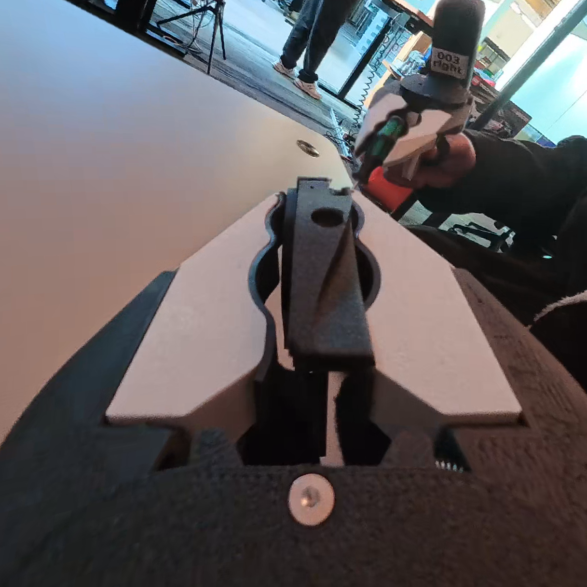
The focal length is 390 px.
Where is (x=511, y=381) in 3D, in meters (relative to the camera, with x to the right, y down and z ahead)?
(0.039, 0.015, 0.070)

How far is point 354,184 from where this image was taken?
0.501 metres

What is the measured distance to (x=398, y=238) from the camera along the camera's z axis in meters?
0.102

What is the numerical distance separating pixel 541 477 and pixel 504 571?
0.054 ft

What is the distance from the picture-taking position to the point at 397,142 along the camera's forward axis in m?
0.316

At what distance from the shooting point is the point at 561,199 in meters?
0.478

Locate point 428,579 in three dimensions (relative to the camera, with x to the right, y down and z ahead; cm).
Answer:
(1.5, 3.1, 4.8)

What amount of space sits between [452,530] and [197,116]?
1.388 feet

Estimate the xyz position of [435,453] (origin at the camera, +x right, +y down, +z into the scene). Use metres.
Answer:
(0.024, 0.025, 0.067)

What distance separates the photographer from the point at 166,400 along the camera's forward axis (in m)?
0.071

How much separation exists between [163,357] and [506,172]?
519mm

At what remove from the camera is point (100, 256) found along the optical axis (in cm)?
22.6

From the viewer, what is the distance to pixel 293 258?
0.094 m

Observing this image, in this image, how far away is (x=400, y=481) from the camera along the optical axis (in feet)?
0.183

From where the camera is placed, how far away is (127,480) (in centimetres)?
6.2

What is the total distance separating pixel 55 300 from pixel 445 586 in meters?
0.202
